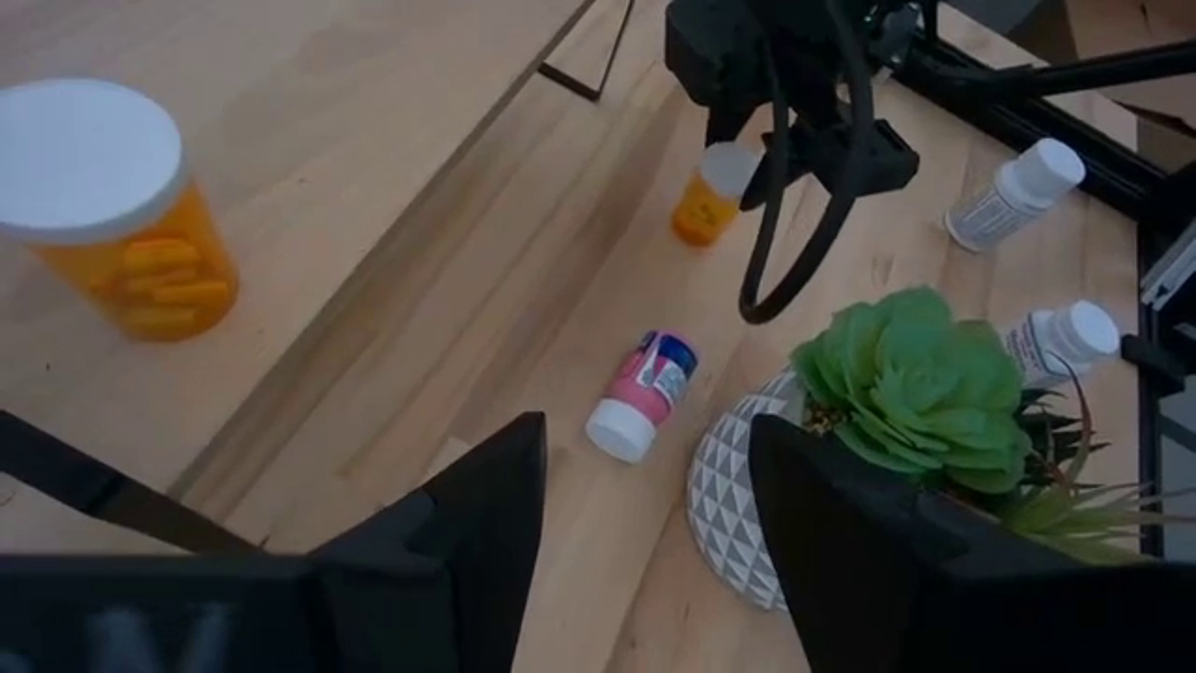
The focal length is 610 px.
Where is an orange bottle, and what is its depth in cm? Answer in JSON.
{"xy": [101, 199], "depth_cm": 13.4}
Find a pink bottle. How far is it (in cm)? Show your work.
Position in the image: (649, 384)
Edge pixels: (606, 452), (679, 339)
Span in the image = √((679 - 606)² + (452 - 339)²) = 135 px
Actual span ≈ 8.0 cm
Depth = focal length · actual span / span in the image = 610 · 8.0 / 135 = 36.1 cm
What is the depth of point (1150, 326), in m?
0.556
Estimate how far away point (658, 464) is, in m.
0.373
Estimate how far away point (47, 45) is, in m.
0.220
